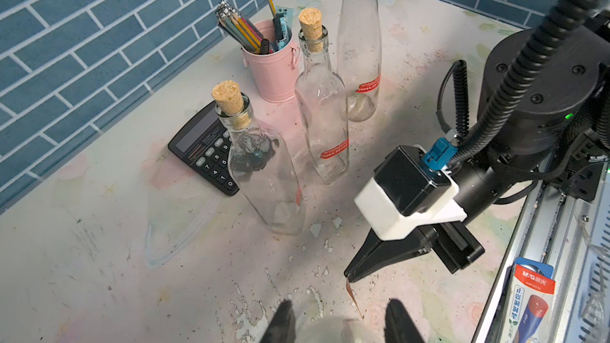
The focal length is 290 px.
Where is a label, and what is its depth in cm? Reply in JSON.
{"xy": [342, 146], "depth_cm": 43.2}
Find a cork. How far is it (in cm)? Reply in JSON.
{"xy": [311, 14], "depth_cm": 28.3}
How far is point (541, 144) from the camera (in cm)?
18.1
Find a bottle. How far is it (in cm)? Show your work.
Position in the image: (319, 86)
Edges: (297, 100), (345, 89)
Apparent span = sqrt((345 - 297)**2 + (100 - 89)**2) = 49 px
Real span ~ 6.1 cm
Depth = focal length * real span / apparent span = 290 * 6.1 / 49 = 36.1 cm
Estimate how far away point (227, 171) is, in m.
0.50
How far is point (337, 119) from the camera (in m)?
0.38
